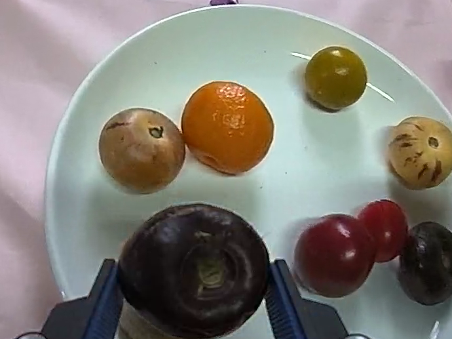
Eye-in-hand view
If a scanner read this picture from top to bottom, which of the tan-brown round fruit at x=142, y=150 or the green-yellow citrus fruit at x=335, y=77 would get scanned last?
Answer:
The tan-brown round fruit
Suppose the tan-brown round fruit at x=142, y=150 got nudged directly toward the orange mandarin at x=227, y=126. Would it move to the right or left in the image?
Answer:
Right
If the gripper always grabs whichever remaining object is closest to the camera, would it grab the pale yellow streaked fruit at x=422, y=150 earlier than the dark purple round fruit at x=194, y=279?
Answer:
No
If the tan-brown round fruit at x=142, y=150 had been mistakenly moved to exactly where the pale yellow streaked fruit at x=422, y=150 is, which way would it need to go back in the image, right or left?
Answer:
Left
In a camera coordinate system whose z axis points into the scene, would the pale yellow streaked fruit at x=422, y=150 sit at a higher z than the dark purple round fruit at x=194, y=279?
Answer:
Yes
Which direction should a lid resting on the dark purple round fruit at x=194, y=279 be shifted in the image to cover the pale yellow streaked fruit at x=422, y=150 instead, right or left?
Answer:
Right
